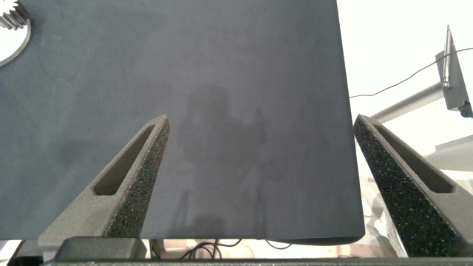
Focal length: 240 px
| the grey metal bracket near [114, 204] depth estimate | 7.3 centimeters. |
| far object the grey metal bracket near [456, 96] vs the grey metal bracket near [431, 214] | The grey metal bracket near [456, 96]. |
